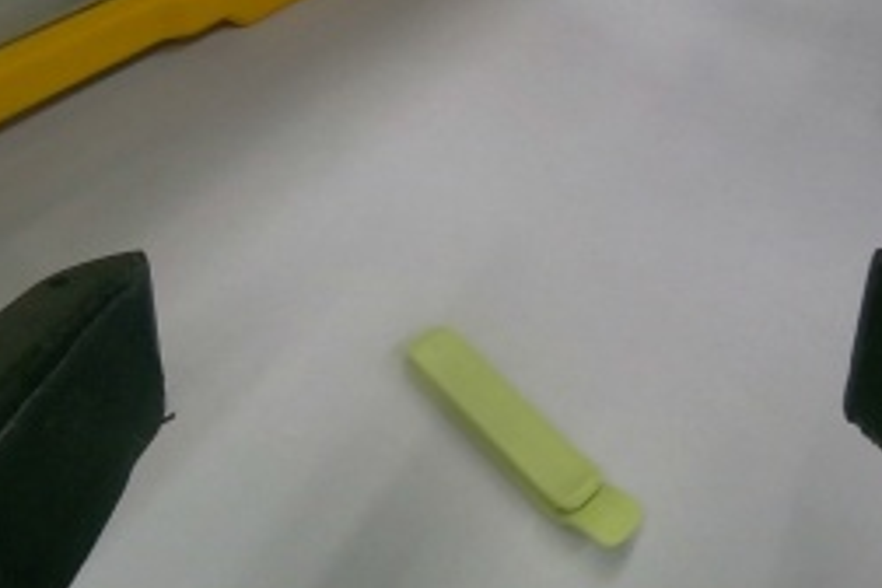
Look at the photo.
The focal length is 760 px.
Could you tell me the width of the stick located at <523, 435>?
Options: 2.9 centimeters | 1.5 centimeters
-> 1.5 centimeters
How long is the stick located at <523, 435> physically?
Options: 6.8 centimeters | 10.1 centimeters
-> 6.8 centimeters
